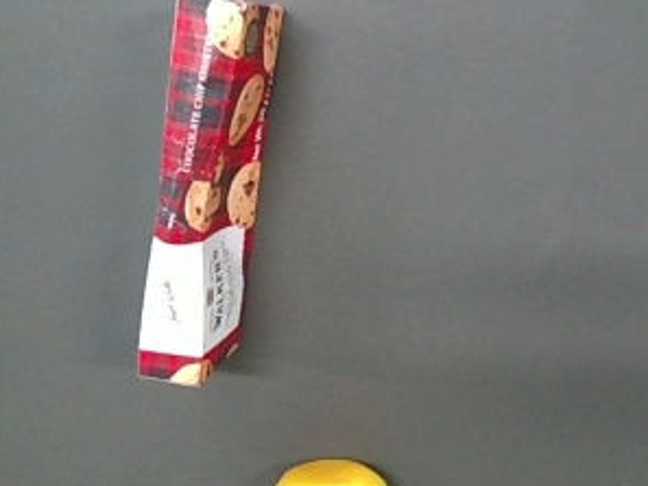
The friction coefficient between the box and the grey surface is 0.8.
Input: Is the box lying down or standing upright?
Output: Lying down
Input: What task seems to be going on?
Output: Possibly picking up a shortbread box
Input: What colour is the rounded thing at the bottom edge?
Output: Yellow
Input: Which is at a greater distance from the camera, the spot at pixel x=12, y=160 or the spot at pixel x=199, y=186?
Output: The spot at pixel x=12, y=160, by depth.
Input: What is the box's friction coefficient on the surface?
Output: The box's friction coefficient on the surface is 0.8.
